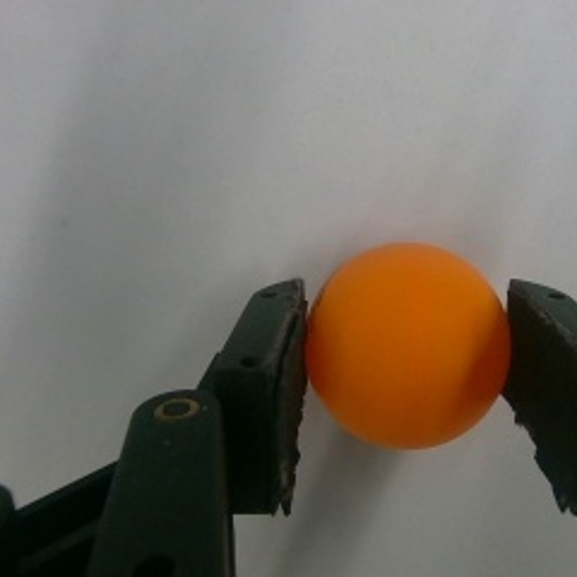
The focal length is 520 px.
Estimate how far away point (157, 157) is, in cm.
13.2
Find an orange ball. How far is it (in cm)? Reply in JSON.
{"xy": [407, 328], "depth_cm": 8.1}
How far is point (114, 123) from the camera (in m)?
0.131
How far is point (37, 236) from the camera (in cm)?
13.5
